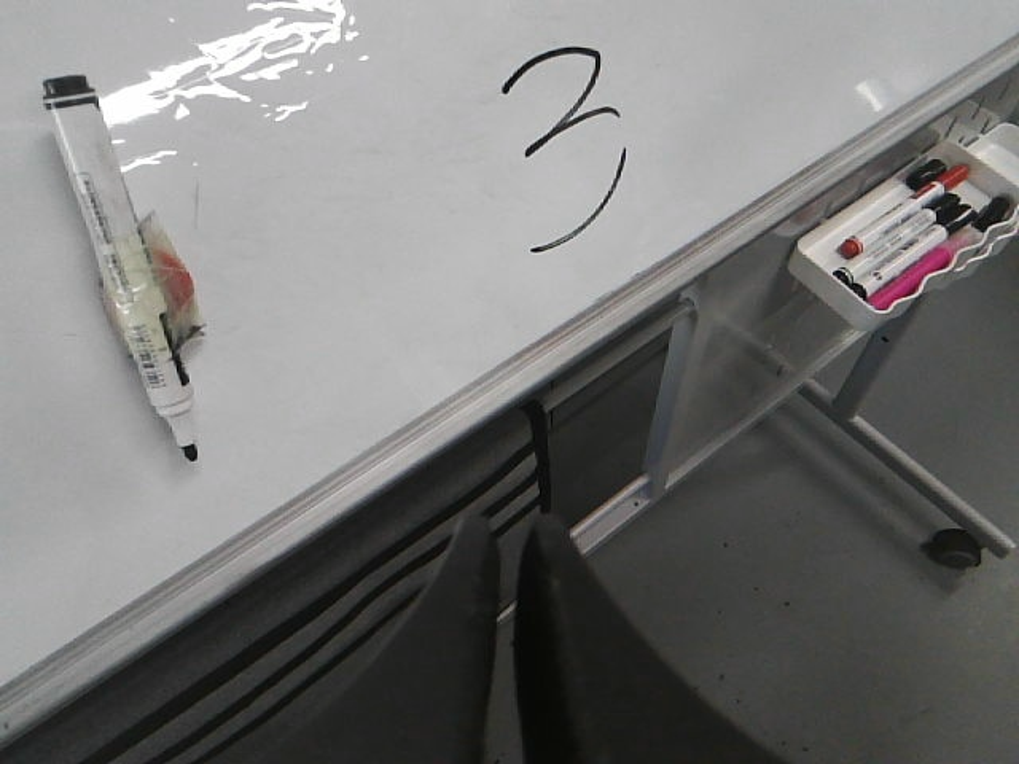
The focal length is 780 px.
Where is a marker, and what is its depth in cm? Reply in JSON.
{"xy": [132, 293], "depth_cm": 26.5}
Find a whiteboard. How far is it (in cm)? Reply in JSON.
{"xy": [338, 174], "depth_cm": 31.4}
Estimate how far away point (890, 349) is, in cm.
106.4
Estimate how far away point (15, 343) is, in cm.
27.1
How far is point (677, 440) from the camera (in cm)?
71.4
